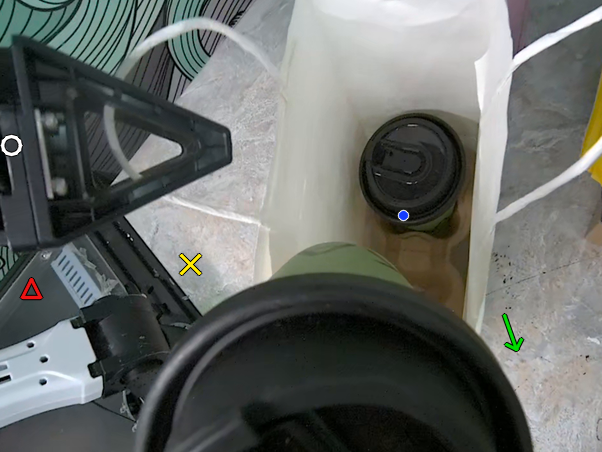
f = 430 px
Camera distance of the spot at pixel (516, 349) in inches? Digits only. 16.0
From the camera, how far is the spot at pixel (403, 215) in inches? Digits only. 13.9
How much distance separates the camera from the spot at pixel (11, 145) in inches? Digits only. 6.2
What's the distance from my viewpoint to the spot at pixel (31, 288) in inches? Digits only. 26.4
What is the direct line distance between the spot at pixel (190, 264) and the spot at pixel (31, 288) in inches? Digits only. 10.9
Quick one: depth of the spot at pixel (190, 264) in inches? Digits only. 22.6
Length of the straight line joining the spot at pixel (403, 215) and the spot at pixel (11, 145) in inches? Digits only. 10.6
